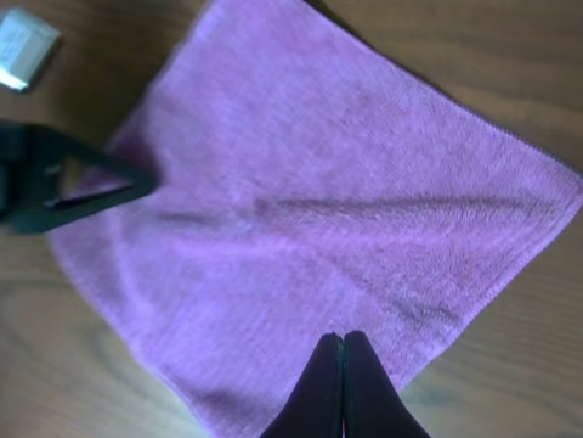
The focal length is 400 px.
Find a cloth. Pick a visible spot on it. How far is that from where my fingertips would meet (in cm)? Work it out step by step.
Where the fingertips would meet: at (336, 362), depth ≈ 9.5 cm
Cloth: at (316, 231), depth ≈ 27.7 cm
Ahead = object depth - fingertip depth = 27.7 - 9.5 = 18.2 cm
Right of the fingertips ≈ -1.5 cm
Down from the fingertips ≈ -2.5 cm
Straight-line distance = √(ahead² + right² + down²) = √(18.2² + (-1.5)² + (-2.5)²) = 18.4 cm
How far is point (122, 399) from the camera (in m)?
0.32
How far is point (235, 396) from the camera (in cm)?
29.5
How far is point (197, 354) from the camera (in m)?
0.30
